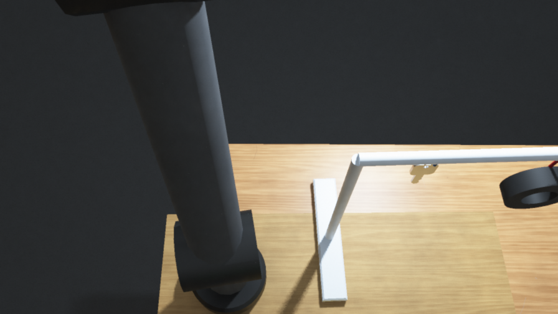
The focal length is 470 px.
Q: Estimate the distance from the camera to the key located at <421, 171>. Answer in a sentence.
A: The range from the camera to the key located at <421, 171> is 42.4cm.
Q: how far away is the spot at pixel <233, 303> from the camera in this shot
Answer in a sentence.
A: The camera is separated from the spot at pixel <233, 303> by 53.7cm.
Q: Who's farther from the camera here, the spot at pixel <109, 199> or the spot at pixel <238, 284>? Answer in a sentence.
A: Checking the spot at pixel <109, 199> against the spot at pixel <238, 284>, the farther from the camera turns out to be the spot at pixel <109, 199>.
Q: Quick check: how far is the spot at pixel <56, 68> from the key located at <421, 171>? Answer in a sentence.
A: The real-world distance between the spot at pixel <56, 68> and the key located at <421, 171> is approximately 135.4cm.
